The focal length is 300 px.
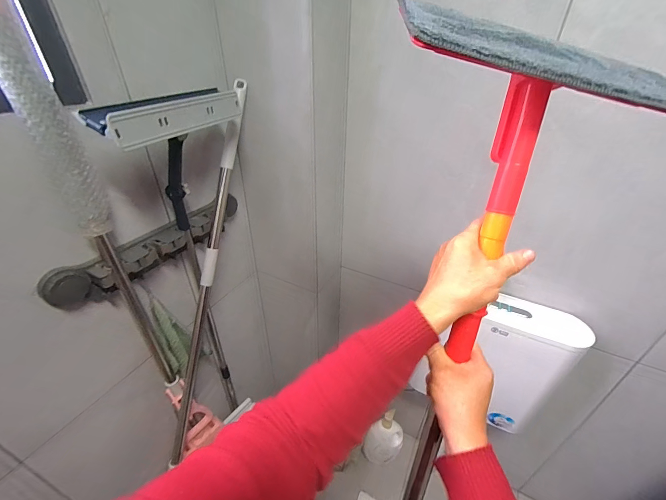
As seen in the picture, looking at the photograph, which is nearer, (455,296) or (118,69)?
(455,296)

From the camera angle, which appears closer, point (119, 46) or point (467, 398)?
point (467, 398)

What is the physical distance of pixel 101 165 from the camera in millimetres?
504

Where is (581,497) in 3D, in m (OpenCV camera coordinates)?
(0.864, 0.859, 1.035)

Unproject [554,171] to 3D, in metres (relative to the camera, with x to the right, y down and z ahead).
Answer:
(0.468, -0.166, 0.632)

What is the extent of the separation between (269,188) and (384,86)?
0.44 meters

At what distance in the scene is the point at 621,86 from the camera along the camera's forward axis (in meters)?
0.25

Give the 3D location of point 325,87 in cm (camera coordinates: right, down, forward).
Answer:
(-1.7, -36.1, 66.8)

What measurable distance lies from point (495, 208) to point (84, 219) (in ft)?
1.93

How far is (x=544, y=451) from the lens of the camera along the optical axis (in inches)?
41.14

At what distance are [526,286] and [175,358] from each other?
890mm

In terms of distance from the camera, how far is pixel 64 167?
1.496 feet

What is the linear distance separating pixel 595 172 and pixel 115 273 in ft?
3.12

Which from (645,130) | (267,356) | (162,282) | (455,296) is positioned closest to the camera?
(455,296)

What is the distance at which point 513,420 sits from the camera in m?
0.87

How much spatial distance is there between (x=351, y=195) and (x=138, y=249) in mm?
562

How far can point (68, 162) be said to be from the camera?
459 millimetres

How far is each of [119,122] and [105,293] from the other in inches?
12.78

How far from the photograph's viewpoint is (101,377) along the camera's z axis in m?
0.65

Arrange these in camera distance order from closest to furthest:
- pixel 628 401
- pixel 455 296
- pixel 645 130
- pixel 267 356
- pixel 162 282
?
pixel 455 296
pixel 645 130
pixel 162 282
pixel 628 401
pixel 267 356

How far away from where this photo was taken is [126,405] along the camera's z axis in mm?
725

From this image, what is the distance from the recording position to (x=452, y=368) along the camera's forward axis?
33.4 cm

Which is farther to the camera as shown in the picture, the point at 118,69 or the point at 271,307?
the point at 271,307
